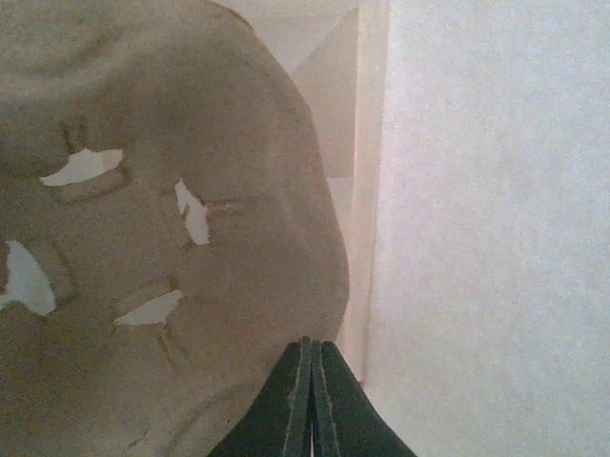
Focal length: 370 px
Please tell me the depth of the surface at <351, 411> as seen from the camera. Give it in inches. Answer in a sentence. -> The surface at <351, 411> is at a depth of 2.4 inches.
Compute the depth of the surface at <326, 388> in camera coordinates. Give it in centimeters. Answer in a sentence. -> Looking through the camera, the surface at <326, 388> is about 7.0 centimeters away.
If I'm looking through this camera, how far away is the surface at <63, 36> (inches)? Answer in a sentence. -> The surface at <63, 36> has a depth from the camera of 3.6 inches.
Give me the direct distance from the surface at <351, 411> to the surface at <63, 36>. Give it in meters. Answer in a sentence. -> The real-world distance between the surface at <351, 411> and the surface at <63, 36> is approximately 0.108 meters.
